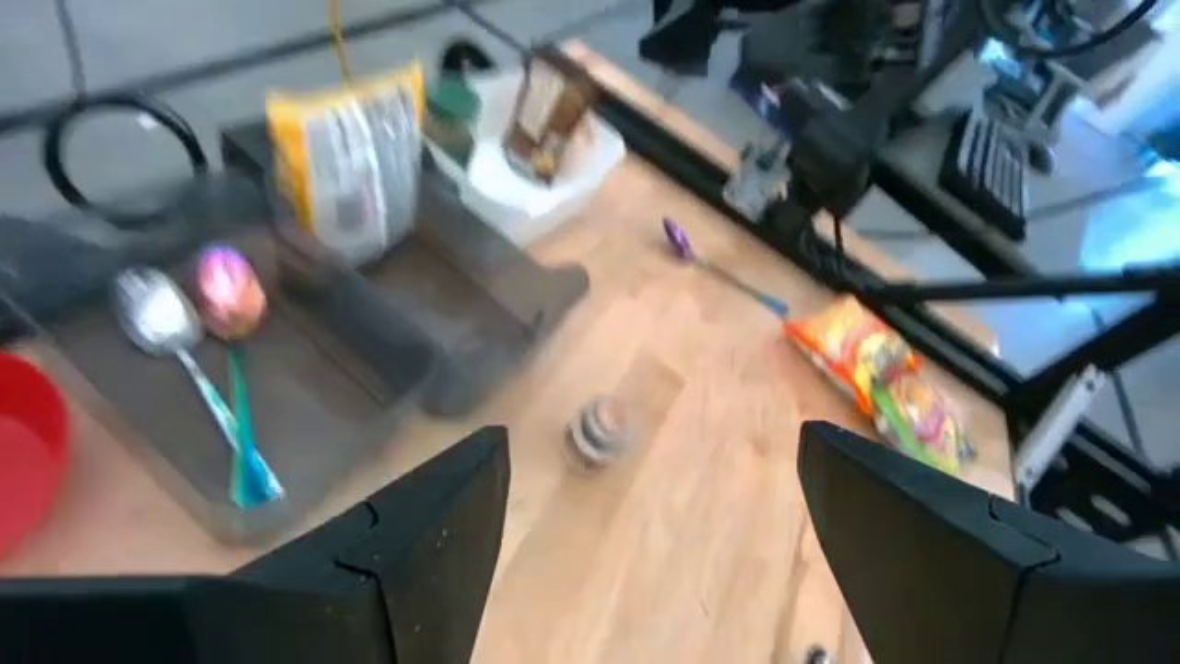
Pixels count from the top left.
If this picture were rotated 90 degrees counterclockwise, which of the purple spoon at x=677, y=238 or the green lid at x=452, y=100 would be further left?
the green lid
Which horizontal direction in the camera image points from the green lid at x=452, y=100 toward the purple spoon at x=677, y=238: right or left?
right
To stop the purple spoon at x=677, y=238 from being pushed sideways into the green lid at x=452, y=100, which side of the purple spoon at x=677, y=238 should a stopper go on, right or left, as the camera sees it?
left
